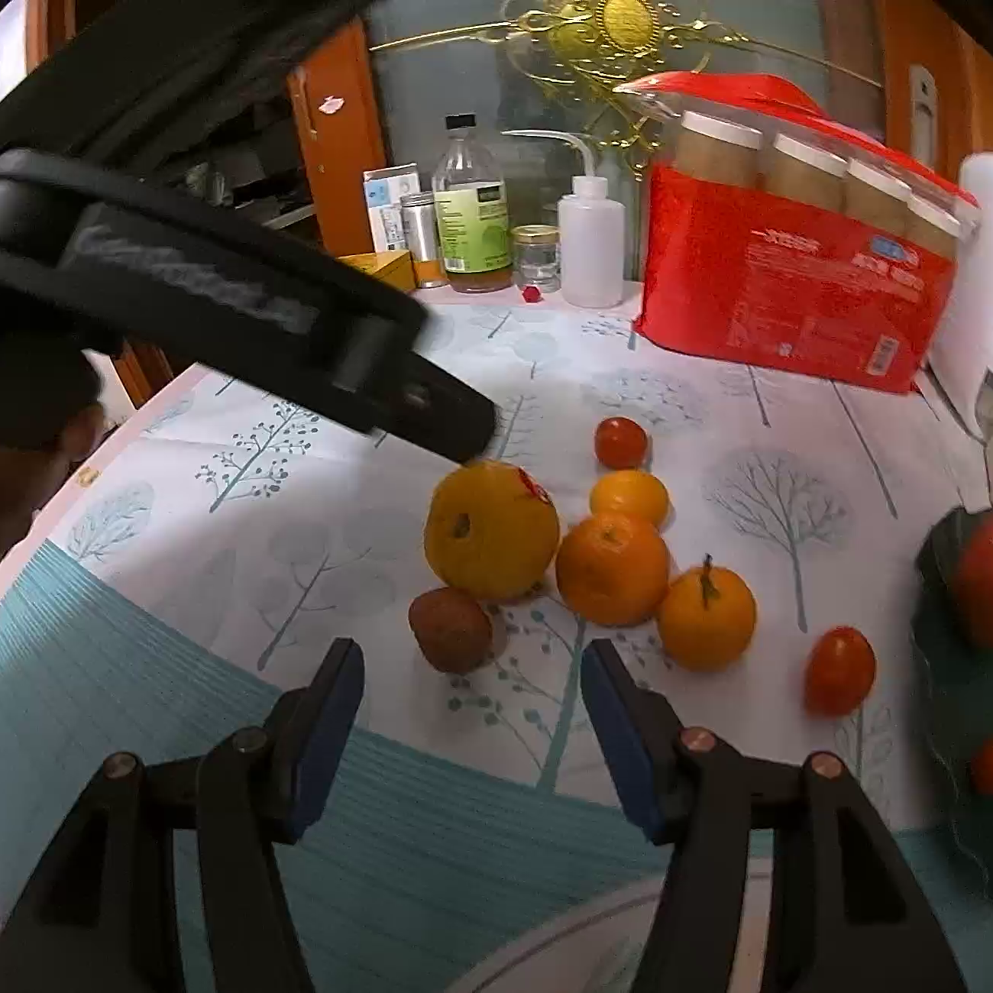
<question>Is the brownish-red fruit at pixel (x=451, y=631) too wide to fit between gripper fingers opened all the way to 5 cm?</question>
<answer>no</answer>
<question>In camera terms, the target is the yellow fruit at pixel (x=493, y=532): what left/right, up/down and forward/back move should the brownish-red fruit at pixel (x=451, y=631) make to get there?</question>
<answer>right 1.5 cm, up 3.5 cm, forward 0.6 cm</answer>
